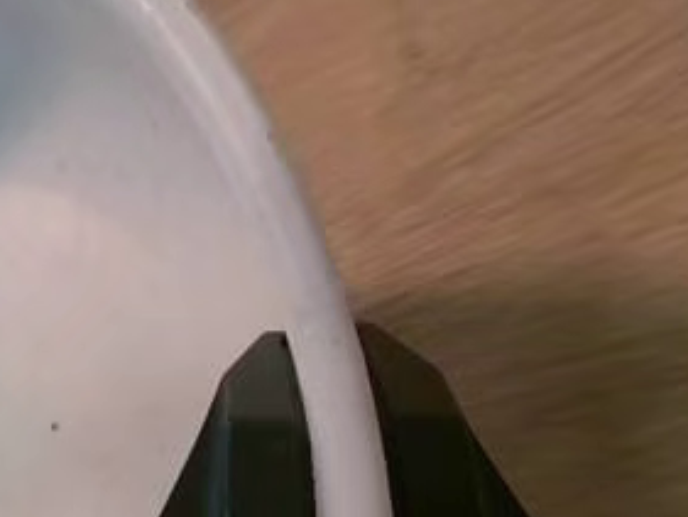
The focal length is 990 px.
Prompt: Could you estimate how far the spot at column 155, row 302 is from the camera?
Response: 0.118 metres.

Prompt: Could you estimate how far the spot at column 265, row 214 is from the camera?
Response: 0.074 metres.

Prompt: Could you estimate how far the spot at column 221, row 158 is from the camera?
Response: 0.074 metres.

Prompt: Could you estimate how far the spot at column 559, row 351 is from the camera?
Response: 0.141 metres.

